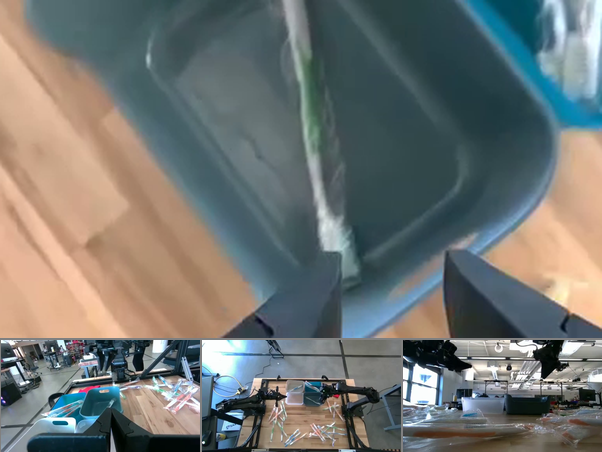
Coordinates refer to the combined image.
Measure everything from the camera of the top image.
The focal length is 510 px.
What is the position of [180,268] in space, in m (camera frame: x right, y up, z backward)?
(-0.064, -0.054, -0.279)

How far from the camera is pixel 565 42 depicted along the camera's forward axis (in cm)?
24.2

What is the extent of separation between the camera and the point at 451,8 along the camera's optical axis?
0.670ft

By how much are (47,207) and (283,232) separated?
132mm

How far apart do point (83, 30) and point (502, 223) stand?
200 mm

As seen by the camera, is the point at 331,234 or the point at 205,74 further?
the point at 205,74

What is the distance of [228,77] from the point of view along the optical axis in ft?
0.915

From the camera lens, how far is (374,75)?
0.270 m

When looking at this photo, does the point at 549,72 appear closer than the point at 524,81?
No

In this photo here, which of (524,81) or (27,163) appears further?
(27,163)

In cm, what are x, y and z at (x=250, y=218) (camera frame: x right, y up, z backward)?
(-2.5, -2.6, -26.7)

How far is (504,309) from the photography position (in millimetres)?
73

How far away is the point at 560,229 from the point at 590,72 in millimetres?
82

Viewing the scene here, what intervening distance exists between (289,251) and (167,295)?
2.82 inches

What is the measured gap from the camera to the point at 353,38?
0.272 meters

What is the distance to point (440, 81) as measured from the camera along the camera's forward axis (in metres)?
0.255

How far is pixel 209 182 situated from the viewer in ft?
0.864
